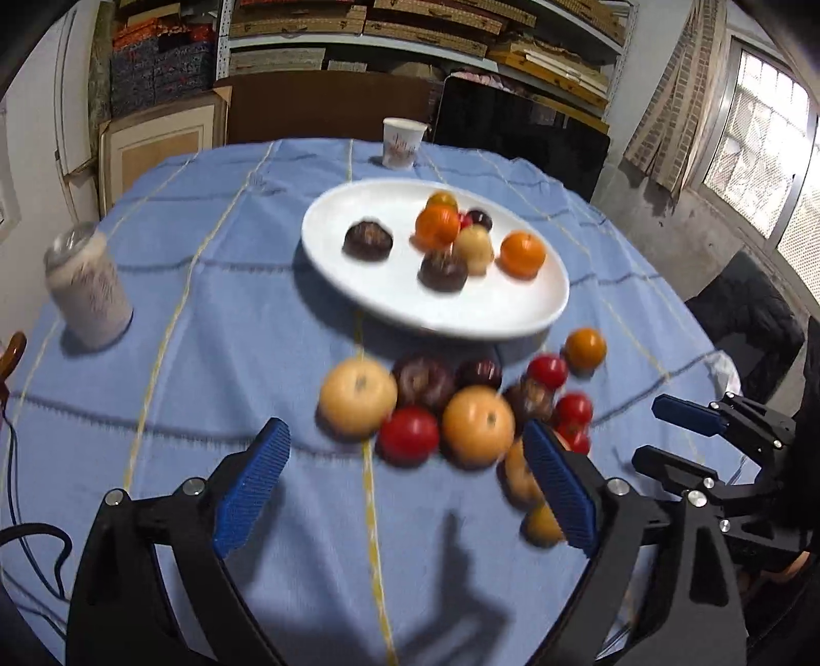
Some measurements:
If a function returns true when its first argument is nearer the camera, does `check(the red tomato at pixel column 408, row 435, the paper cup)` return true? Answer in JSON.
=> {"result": "yes"}
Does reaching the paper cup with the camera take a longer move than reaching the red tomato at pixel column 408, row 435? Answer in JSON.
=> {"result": "yes"}
